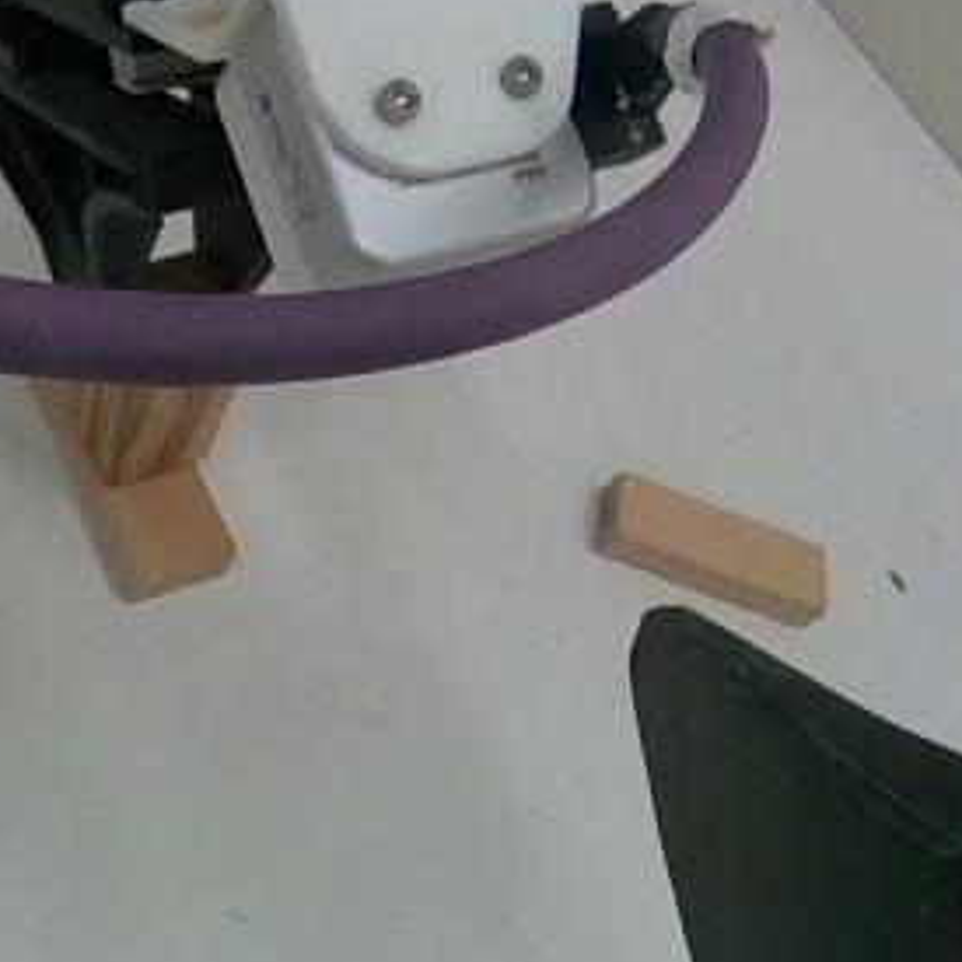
[request] Estimate the physical length of the wood block at (x=652, y=529) from the picture. Reply in plain English.
[reply] 77mm.
[request] The wood block at (x=652, y=529) less wide than 43mm? Reply YES or NO.
[reply] YES.
